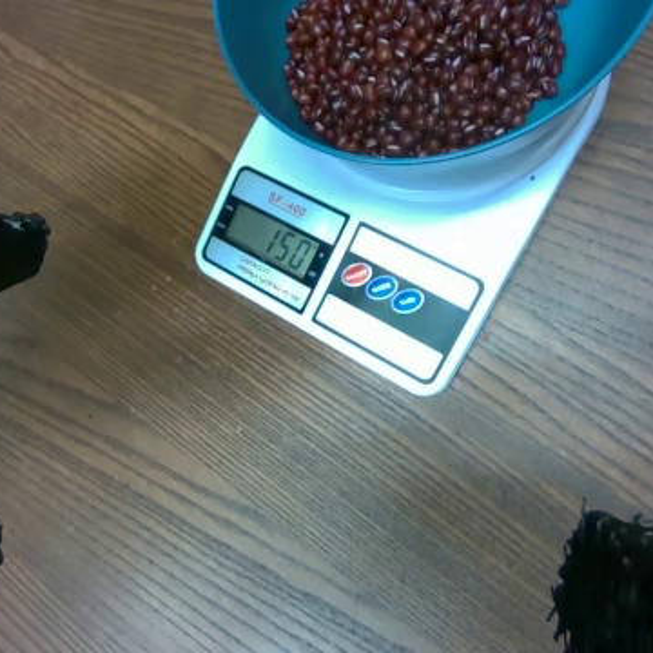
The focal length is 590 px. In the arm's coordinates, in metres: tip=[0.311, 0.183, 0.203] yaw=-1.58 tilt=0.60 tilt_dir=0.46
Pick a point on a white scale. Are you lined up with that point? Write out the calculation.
White scale: pixel (370, 247)
Going straight down, the gripper lands at: (411, 432)
Gap right in the picture ≈ -0.017 m
Gap up in the picture ≈ 0.092 m
Picture right, in the arm's axes = (cos(yaw), sin(yaw)) = (cos(-1.58), sin(-1.58)) = (-0.009, -1.000)
Picture up, in the arm's axes = (-sin(yaw), cos(yaw)) = (1.000, -0.009)
Move = gap right × picture right + gap up × picture up = -0.017 × (-0.009, -1.000) + 0.092 × (1.000, -0.009) = (0.092, 0.016) m
New position = tip + move = (0.311, 0.183) + (0.092, 0.016) = (0.403, 0.199) m
Length of the move = √(0.092² + 0.016²) = 0.093 m
Lined up (within 0.02 m)? 0.093 ≥ 0.02, so no
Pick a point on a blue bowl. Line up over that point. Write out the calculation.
Blue bowl: pixel (249, 55)
Going straight down, the gripper lands at: (411, 432)
Gap right in the picture ≈ -0.060 m
Gap up in the picture ≈ 0.164 m
Picture right, in the arm's axes = (cos(yaw), sin(yaw)) = (cos(-1.58), sin(-1.58)) = (-0.009, -1.000)
Picture up, in the arm's axes = (-sin(yaw), cos(yaw)) = (1.000, -0.009)
Move = gap right × picture right + gap up × picture up = -0.060 × (-0.009, -1.000) + 0.164 × (1.000, -0.009) = (0.165, 0.059) m
New position = tip + move = (0.311, 0.183) + (0.165, 0.059) = (0.476, 0.242) m
Length of the move = √(0.165² + 0.059²) = 0.175 m
Lined up before the move (within 0.02 m)? 0.175 ≥ 0.02, so no
